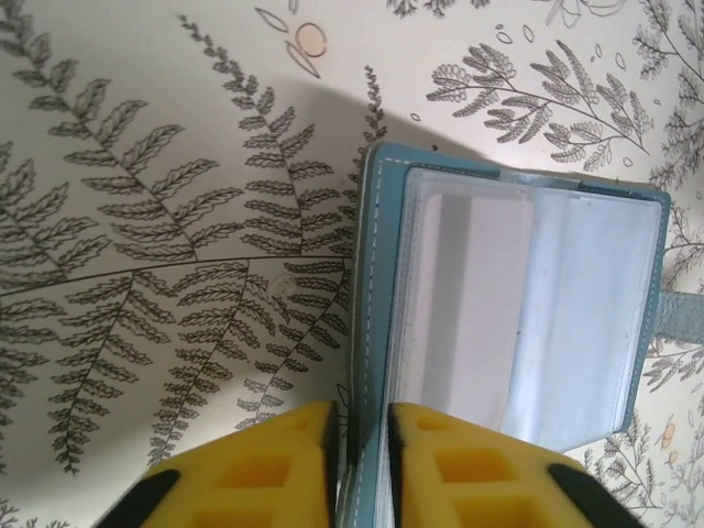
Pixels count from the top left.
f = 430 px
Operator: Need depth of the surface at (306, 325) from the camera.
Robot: It's about 11.1 cm away.
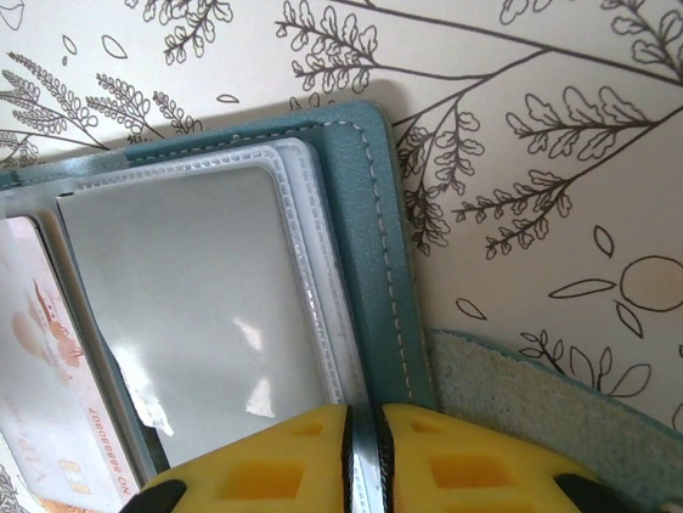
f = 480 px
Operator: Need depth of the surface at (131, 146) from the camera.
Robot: It's about 10.1 cm away.
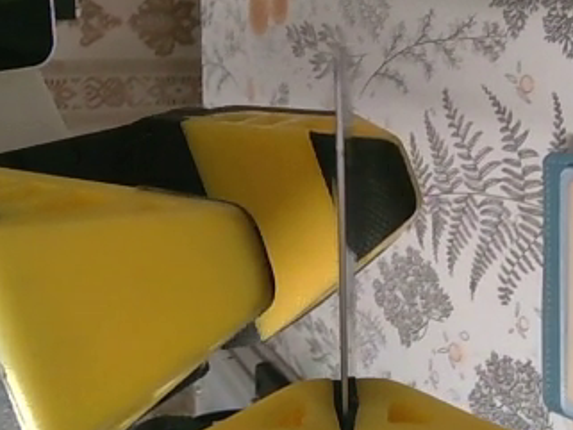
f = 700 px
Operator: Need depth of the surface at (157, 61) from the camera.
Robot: It's about 71.8 cm away.
